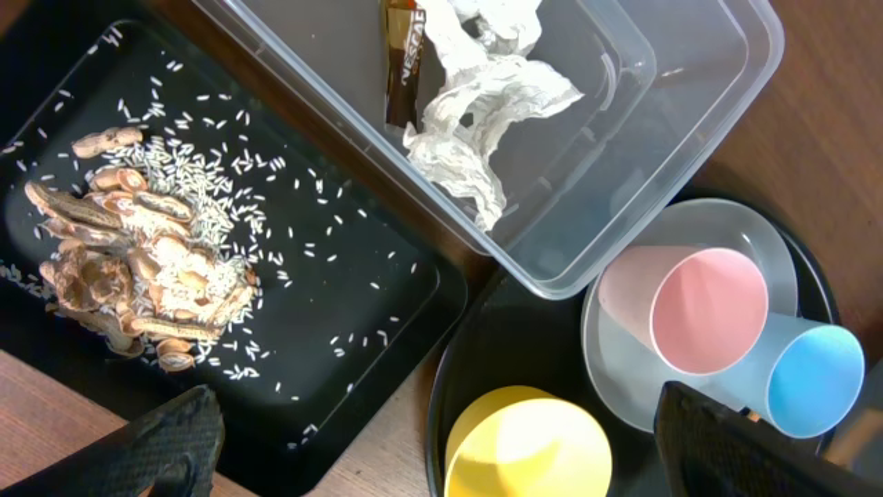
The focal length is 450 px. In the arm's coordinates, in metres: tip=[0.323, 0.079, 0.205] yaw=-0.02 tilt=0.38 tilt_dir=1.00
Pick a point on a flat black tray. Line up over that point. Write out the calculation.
Flat black tray: at (360, 276)
Where the gripper would land: (377, 257)
Gap right in the picture ≈ -0.011 m
Gap up in the picture ≈ -0.013 m
Picture right, in the arm's axes = (cos(yaw), sin(yaw)) = (cos(-0.02), sin(-0.02)) = (1.000, -0.020)
Picture up, in the arm's axes = (-sin(yaw), cos(yaw)) = (0.020, 1.000)
Move = gap right * picture right + gap up * picture up = -0.011 * (1.000, -0.020) + (-0.013) * (0.020, 1.000) = (-0.011, -0.013) m
Goal = tip + move = (0.323, 0.079) + (-0.011, -0.013) = (0.312, 0.066) m
Length of the move = sqrt((-0.011)^2 + (-0.013)^2) = 0.017 m
Lined up already (within 0.02 m)? 0.017 < 0.02, so yes
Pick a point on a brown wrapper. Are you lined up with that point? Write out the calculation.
Brown wrapper: at (400, 62)
Where the gripper would land: (377, 257)
Gap right in the picture ≈ 0.012 m
Gap up in the picture ≈ 0.116 m
Picture right, in the arm's axes = (cos(yaw), sin(yaw)) = (cos(-0.02), sin(-0.02)) = (1.000, -0.020)
Picture up, in the arm's axes = (-sin(yaw), cos(yaw)) = (0.020, 1.000)
Move = gap right * picture right + gap up * picture up = 0.012 * (1.000, -0.020) + 0.116 * (0.020, 1.000) = (0.014, 0.116) m
Goal = tip + move = (0.323, 0.079) + (0.014, 0.116) = (0.337, 0.195) m
Length of the move = sqrt(0.014^2 + 0.116^2) = 0.117 m
Lined up (within 0.02 m)? 0.117 >= 0.02, so no
